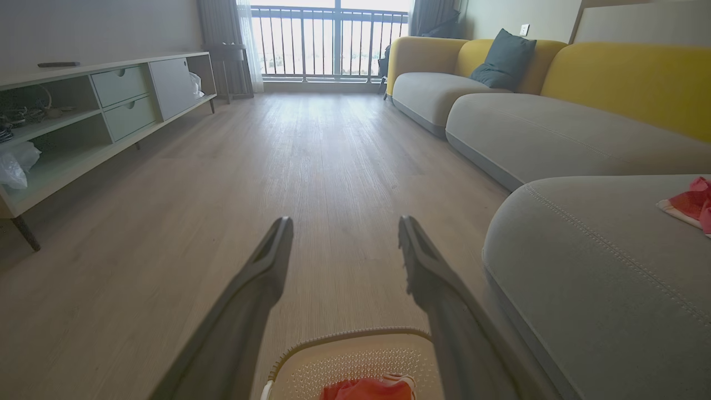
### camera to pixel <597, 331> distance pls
0.39 m.

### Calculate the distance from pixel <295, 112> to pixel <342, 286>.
roughly 1.93 m

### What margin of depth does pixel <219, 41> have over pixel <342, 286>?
Something like 2.02 m.

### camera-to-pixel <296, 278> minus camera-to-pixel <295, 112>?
-1.60 m.

